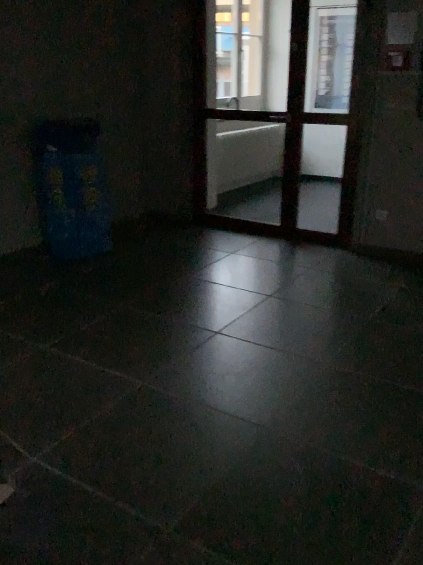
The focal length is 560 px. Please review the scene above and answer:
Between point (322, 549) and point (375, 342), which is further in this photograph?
point (375, 342)

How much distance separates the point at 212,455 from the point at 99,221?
2.69m

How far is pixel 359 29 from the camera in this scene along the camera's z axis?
428cm

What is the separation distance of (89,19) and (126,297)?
99.7 inches

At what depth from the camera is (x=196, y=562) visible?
1.75 m

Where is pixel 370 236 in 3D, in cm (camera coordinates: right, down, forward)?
(133, -38, 469)

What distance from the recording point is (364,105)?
4420 mm

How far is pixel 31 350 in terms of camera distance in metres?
3.07

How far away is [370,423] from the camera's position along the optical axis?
2.43 m

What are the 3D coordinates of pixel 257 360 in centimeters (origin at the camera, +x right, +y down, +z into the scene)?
(24, 41, 296)

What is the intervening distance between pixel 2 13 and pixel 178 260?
2.19 metres

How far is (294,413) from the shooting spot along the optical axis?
8.25ft

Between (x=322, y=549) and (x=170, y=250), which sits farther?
(x=170, y=250)

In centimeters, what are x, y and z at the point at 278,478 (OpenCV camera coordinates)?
(25, 74, 211)

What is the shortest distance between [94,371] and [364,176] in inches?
112

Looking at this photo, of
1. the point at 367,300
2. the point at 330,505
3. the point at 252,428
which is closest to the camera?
the point at 330,505

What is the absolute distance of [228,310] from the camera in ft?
11.7

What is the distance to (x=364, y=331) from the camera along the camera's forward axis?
3.29 m

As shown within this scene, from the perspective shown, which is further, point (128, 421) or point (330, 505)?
point (128, 421)

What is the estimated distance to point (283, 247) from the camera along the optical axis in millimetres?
4793

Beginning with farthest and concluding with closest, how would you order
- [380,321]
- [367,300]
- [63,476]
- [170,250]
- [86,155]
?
[170,250] > [86,155] > [367,300] > [380,321] > [63,476]

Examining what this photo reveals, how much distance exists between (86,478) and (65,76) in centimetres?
352

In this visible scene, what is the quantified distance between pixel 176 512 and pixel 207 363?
106 centimetres
